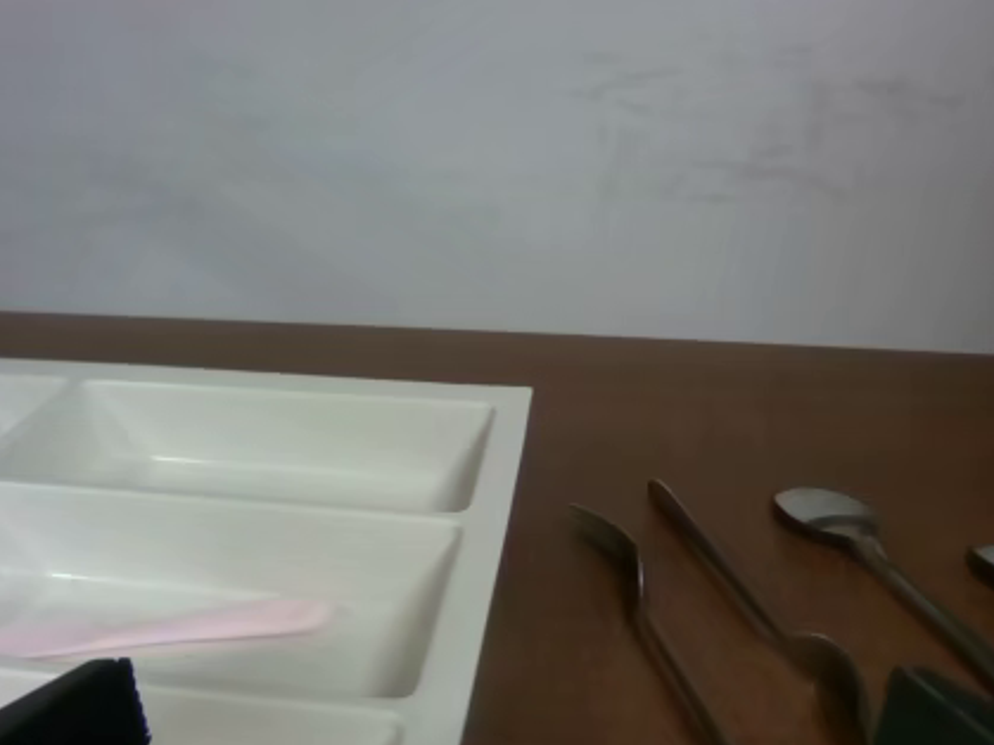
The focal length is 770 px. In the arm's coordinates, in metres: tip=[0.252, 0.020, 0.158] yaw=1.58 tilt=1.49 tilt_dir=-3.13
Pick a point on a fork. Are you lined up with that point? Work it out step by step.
Fork: pixel (663, 658)
Where the gripper would land if it went straight down: below the image
Error right in the image ≈ 0.068 m
Error up in the image ≈ 0.168 m
Image right, in the arm's axes = (cos(yaw), sin(yaw)) = (cos(1.58), sin(1.58)) = (-0.009, 1.000)
Image up, in the arm's axes = (-sin(yaw), cos(yaw)) = (-1.000, -0.009)
Move = error right · image right + error up · image up = 0.068 · (-0.009, 1.000) + 0.168 · (-1.000, -0.009) = (-0.169, 0.066) m
Goal = tip + move = (0.252, 0.020) + (-0.169, 0.066) = (0.083, 0.086) m
Distance to move = √((-0.169)² + 0.066²) = 0.181 m
Lined up (within 0.02 m)? 0.181 ≥ 0.02, so no
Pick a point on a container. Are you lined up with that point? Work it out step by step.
Container: pixel (487, 551)
Where the gripper would land if it went straight down: below the image
Error right in the image ≈ -0.006 m
Error up in the image ≈ 0.174 m
Image right, in the arm's axes = (cos(yaw), sin(yaw)) = (cos(1.58), sin(1.58)) = (-0.009, 1.000)
Image up, in the arm's axes = (-sin(yaw), cos(yaw)) = (-1.000, -0.009)
Move = error right · image right + error up · image up = -0.006 · (-0.009, 1.000) + 0.174 · (-1.000, -0.009) = (-0.174, -0.008) m
Goal = tip + move = (0.252, 0.020) + (-0.174, -0.008) = (0.078, 0.012) m
Distance to move = √((-0.174)² + (-0.008)²) = 0.174 m
Lined up (within 0.02 m)? 0.174 ≥ 0.02, so no
